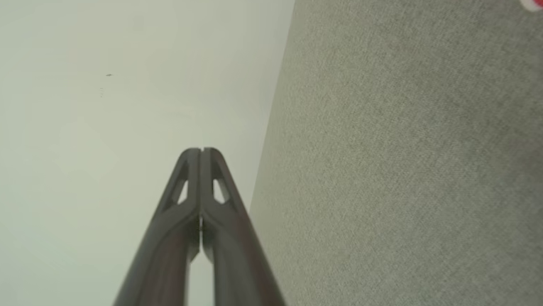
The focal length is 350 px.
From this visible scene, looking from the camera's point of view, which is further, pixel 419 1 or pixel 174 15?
pixel 174 15

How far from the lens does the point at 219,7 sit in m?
0.485

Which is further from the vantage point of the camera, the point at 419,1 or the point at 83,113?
the point at 83,113

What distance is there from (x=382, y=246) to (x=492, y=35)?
13.0cm

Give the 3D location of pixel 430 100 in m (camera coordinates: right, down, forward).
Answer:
(0.077, -0.026, 0.182)

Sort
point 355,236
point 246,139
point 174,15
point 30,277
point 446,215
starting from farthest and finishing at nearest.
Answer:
point 30,277 > point 246,139 > point 174,15 > point 355,236 > point 446,215

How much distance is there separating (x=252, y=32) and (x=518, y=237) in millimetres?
448

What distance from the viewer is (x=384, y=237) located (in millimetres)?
224

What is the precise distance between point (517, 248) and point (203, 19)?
0.454 m

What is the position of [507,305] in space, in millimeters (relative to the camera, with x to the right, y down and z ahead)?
(91, 59, 154)

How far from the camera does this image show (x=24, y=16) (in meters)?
0.417

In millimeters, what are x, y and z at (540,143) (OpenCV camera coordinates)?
(94, -4, 136)

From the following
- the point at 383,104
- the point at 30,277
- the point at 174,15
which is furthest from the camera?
the point at 30,277

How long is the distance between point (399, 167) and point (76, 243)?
0.717 m

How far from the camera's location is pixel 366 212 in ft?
0.787

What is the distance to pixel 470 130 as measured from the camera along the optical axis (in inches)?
6.35

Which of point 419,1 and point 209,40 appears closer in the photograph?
point 419,1

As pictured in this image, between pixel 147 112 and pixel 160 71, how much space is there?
78 mm

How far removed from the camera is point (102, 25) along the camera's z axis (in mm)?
453

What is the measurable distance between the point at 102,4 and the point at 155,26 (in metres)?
0.078

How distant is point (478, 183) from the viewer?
0.160m

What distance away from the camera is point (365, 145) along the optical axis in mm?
239

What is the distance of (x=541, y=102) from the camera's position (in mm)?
134
